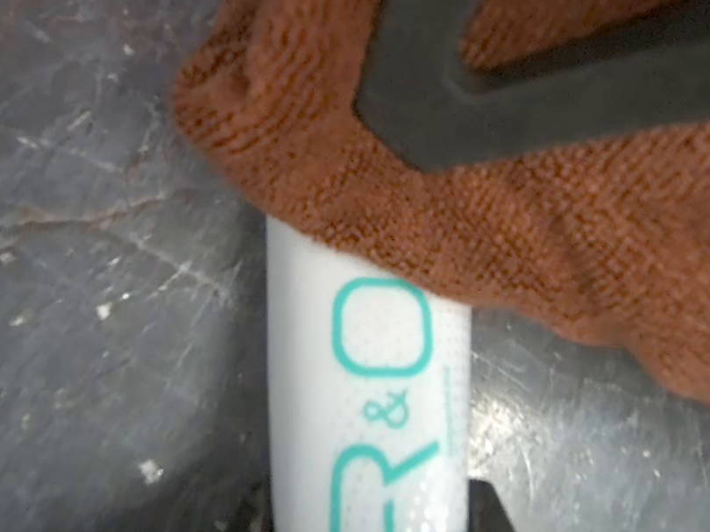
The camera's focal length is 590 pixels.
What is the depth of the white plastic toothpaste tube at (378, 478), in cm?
8.2
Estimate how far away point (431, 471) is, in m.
0.079
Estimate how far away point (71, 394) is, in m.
0.095
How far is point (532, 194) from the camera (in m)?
0.081
